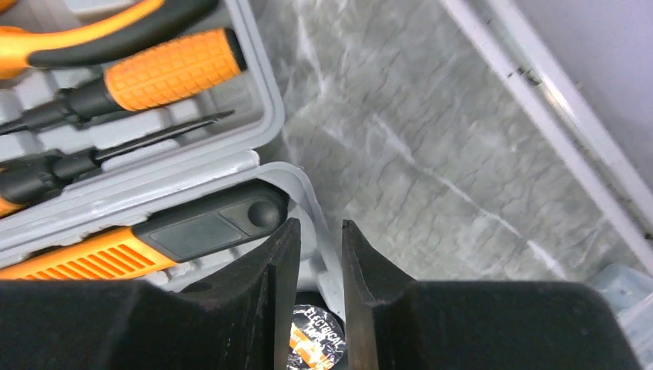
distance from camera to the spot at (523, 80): 6.4 inches
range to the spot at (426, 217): 6.9 inches
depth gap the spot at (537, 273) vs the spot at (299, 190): 1.8 inches
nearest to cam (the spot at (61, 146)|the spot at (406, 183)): the spot at (61, 146)
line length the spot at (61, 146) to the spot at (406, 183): 6.0 inches
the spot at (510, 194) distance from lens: 6.9 inches
